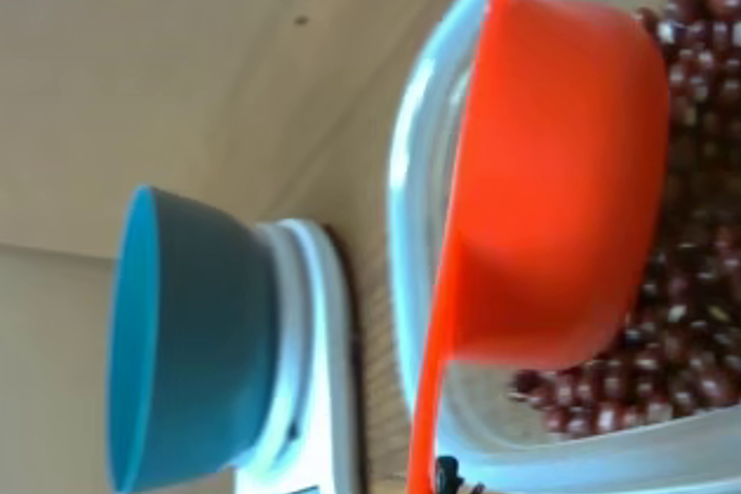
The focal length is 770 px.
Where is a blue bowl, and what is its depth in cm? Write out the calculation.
Location: (194, 285)
Opposite edges: (180, 481), (205, 205)
Apparent size = sqrt((205 - 180)^2 + (481 - 205)^2) = 277 px
Real size: about 14.0 cm
Depth = focal length * real size / apparent size = 770 * 14.0 / 277 = 38.9 cm
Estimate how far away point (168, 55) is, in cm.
66.4
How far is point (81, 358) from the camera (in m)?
1.160
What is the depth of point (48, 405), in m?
1.126
